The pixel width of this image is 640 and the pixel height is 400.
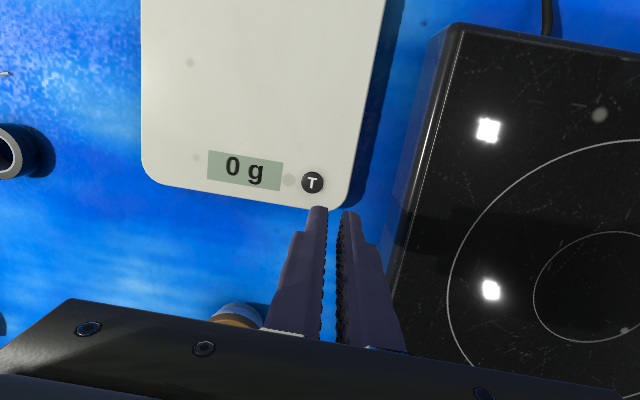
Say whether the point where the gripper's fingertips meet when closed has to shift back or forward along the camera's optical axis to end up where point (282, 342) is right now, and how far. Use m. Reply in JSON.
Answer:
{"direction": "back", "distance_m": 0.135}

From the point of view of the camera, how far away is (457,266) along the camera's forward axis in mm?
228

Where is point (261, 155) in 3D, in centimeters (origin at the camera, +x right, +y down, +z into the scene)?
(-4.6, -3.5, 25.8)

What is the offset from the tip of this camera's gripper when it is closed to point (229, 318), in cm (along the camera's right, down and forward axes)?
(-8.8, 8.8, 8.3)

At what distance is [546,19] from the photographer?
0.220 metres

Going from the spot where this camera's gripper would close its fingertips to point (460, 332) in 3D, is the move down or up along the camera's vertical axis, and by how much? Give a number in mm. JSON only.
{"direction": "down", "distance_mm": 82}

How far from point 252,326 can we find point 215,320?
33 millimetres

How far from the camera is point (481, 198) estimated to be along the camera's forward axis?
8.37 inches

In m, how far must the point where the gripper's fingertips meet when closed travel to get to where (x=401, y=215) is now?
0.053

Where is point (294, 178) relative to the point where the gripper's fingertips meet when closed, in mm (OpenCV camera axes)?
(-28, -34, 55)

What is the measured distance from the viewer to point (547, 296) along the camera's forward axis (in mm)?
231

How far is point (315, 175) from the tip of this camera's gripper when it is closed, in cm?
6.3

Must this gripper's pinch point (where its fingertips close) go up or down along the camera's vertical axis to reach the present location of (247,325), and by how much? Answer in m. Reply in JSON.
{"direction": "down", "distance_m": 0.095}

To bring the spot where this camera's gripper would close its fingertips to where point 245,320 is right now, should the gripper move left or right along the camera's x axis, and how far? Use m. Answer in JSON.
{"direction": "left", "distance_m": 0.075}

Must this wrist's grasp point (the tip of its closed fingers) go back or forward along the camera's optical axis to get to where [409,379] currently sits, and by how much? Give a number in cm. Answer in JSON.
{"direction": "back", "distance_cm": 13.9}

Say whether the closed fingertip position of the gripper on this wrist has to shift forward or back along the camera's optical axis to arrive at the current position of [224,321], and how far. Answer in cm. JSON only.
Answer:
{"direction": "forward", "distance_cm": 8.2}

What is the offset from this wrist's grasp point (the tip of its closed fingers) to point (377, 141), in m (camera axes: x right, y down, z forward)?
(0.039, -0.065, 0.061)

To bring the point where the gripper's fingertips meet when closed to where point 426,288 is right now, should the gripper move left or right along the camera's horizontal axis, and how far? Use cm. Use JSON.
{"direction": "right", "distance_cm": 6.8}
